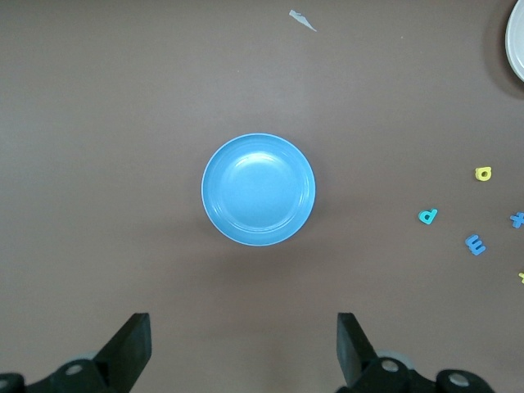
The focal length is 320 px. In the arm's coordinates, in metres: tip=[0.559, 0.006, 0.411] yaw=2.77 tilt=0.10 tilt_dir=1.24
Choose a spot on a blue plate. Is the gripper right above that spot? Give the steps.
Blue plate: pixel (259, 179)
Where the gripper would land: (257, 191)
Error right in the picture ≈ 0.003 m
Error up in the picture ≈ 0.022 m
Picture right, in the arm's axes = (cos(yaw), sin(yaw)) = (cos(2.77), sin(2.77)) = (-0.932, 0.363)
Picture up, in the arm's axes = (-sin(yaw), cos(yaw)) = (-0.363, -0.932)
Move = error right × picture right + error up × picture up = 0.003 × (-0.932, 0.363) + 0.022 × (-0.363, -0.932) = (-0.011, -0.019) m
Goal = tip + move = (0.559, 0.006) + (-0.011, -0.019) = (0.548, -0.013) m
Distance to move = √((-0.011)² + (-0.019)²) = 0.022 m
Lined up (within 0.02 m)? 0.022 ≥ 0.02, so no
